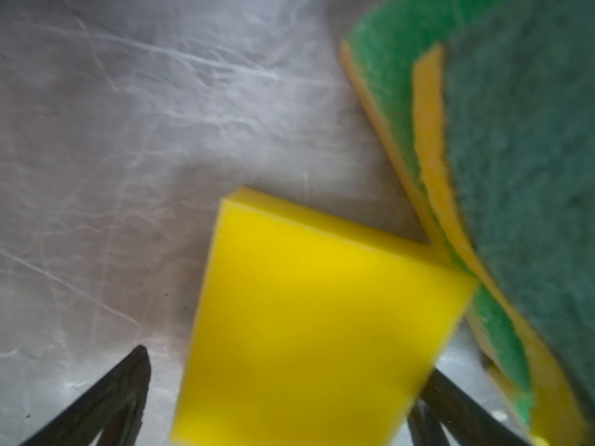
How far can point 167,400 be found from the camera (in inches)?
4.50

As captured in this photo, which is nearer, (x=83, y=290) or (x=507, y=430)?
(x=507, y=430)

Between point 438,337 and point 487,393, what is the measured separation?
0.065 metres

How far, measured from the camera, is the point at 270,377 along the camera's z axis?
0.255 ft

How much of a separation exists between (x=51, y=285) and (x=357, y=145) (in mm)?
137

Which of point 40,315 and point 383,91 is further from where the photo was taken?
point 40,315

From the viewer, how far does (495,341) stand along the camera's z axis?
0.084 m

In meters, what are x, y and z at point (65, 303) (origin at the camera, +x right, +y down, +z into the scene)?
(-0.102, 0.033, 0.101)

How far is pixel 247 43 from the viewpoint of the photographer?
3.03 inches

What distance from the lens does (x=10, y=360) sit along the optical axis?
4.30 inches

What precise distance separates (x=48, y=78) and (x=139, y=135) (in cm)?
3.6

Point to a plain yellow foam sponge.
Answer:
(311, 328)

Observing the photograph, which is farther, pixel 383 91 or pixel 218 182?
pixel 218 182

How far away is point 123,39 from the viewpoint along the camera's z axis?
76 millimetres

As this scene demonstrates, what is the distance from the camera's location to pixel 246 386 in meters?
0.079

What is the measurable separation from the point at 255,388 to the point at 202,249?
0.160 ft

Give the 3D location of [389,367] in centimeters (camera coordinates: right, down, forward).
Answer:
(2.6, 3.9, 7.6)

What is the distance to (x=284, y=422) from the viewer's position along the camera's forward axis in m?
0.082
